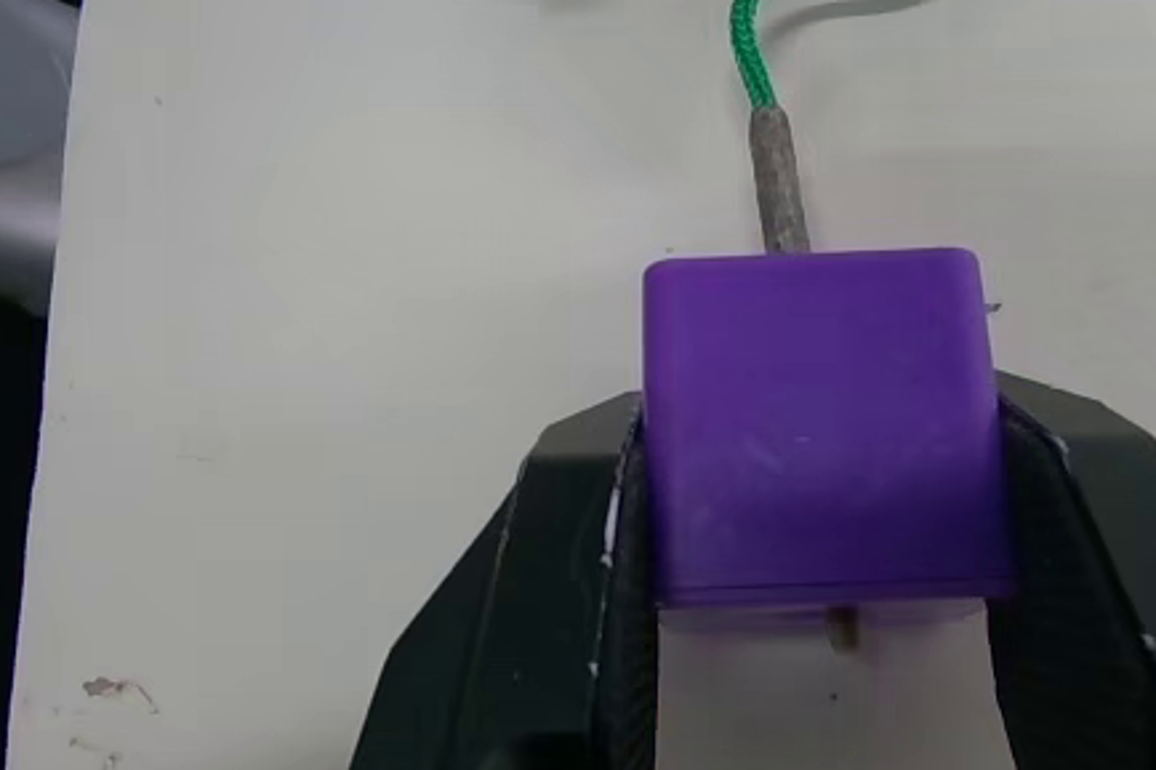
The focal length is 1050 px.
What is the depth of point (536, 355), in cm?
10.9
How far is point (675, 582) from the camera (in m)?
0.079
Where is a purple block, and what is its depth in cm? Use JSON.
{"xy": [819, 385], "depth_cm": 8.4}
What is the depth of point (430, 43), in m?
0.123
